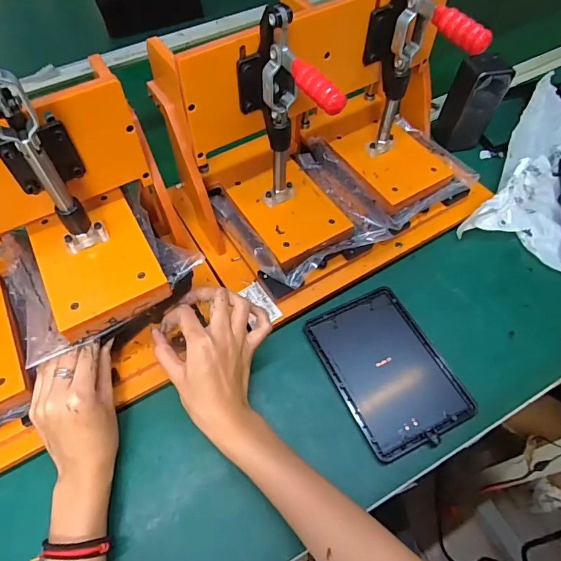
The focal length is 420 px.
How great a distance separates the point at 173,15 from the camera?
85.9 centimetres

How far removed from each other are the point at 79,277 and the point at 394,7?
1.351 ft

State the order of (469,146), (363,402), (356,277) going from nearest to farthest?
(363,402) < (356,277) < (469,146)

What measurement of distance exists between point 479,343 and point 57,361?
1.463 feet

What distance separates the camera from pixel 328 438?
0.44m

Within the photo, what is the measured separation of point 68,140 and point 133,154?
0.07 metres

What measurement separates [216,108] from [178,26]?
1.937 ft

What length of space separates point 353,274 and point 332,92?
0.24 m

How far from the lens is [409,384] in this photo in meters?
0.46

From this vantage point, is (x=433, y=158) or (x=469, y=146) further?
(x=469, y=146)

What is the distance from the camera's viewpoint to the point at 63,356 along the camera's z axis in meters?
0.38

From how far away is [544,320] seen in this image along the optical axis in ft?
1.66

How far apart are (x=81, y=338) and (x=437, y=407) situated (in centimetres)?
35.8

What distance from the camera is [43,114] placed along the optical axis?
1.068 ft

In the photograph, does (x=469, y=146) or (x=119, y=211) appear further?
(x=469, y=146)

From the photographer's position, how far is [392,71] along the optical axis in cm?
47.1

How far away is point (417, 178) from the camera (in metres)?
0.54

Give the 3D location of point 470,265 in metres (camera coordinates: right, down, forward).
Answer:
(0.238, -0.021, 0.546)

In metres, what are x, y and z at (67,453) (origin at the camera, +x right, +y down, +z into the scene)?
(-0.187, 0.151, 0.366)

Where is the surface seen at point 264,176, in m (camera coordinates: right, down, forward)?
(-0.021, -0.134, 0.532)

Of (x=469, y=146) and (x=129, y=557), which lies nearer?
(x=129, y=557)

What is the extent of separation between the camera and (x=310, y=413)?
1.475 feet

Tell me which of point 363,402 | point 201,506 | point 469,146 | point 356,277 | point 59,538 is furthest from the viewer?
point 469,146
